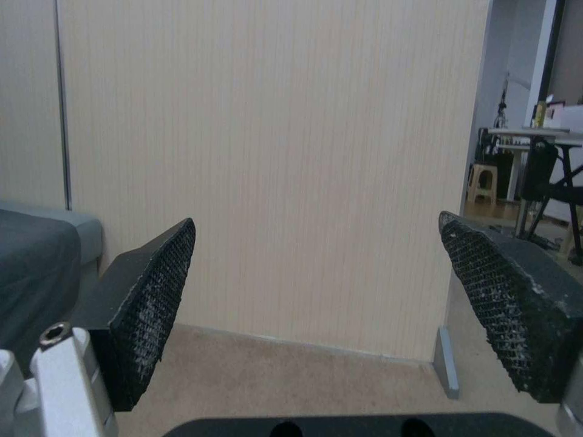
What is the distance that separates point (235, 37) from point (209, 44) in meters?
0.082

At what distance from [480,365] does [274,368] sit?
2.341 ft

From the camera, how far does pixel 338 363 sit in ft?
3.165

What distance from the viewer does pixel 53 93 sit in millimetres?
950

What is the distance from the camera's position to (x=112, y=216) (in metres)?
1.010

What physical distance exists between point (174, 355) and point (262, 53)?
742mm

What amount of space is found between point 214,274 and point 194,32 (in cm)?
57.8

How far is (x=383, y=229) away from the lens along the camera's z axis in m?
0.942

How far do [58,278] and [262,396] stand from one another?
628 mm

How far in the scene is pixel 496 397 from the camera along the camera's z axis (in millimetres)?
902

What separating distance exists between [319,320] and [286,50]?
658mm

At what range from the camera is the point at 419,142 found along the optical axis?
0.880 metres

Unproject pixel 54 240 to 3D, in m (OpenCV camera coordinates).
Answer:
(-0.669, 0.044, 0.821)

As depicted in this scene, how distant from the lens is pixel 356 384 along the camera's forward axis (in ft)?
2.908

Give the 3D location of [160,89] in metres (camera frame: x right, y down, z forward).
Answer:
(-0.418, -0.306, 0.924)

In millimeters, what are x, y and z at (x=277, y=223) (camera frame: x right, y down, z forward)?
(-51, 9, 967)

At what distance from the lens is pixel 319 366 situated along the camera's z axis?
939mm

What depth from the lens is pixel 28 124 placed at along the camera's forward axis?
3.196 feet
